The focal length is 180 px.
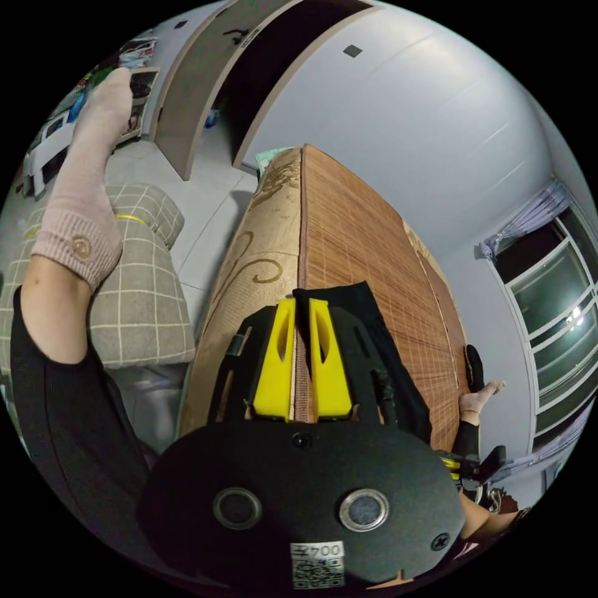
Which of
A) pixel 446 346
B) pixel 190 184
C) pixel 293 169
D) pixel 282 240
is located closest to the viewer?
pixel 282 240

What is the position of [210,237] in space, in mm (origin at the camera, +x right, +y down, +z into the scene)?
(-599, -446, 1037)

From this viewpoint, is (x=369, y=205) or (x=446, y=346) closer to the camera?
(x=446, y=346)

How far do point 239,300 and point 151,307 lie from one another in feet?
0.463

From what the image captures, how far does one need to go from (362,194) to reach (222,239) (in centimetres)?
94.8

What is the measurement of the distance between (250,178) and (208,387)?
6.660 ft

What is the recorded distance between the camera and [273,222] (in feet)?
1.262

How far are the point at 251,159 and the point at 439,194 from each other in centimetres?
229.0

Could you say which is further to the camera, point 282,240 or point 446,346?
point 446,346

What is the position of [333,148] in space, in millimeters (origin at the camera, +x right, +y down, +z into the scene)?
(338, -1597, 1363)

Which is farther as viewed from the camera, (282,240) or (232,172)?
(232,172)

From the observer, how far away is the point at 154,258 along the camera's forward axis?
226 mm

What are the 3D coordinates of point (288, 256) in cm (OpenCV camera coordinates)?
(-2.4, -9.2, 33.0)

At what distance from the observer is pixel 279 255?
32.6cm

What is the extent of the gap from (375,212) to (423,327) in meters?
0.685

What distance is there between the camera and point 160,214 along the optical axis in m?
0.283

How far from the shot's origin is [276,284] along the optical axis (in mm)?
292

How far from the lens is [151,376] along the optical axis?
0.364 m

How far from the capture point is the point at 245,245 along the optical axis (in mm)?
372

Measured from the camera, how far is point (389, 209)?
3.660 feet

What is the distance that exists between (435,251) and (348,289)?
298.9 cm

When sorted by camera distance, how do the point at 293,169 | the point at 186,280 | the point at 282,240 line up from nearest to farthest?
the point at 282,240 < the point at 293,169 < the point at 186,280

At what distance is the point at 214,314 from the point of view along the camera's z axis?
0.307 meters
